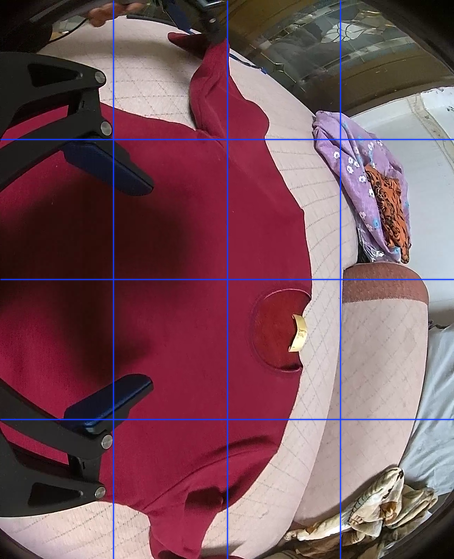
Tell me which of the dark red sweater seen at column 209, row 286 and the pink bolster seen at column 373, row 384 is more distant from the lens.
The pink bolster.
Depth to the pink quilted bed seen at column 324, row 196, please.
About 35.9 centimeters.
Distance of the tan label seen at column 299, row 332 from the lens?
About 23.8 centimeters.
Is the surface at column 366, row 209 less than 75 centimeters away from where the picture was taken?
Yes.
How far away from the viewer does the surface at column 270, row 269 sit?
About 22.6 centimeters.
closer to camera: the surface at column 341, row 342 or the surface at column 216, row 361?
The surface at column 216, row 361.
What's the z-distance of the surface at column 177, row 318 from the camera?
About 16.1 centimeters.
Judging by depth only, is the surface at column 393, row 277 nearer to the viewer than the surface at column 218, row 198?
No.
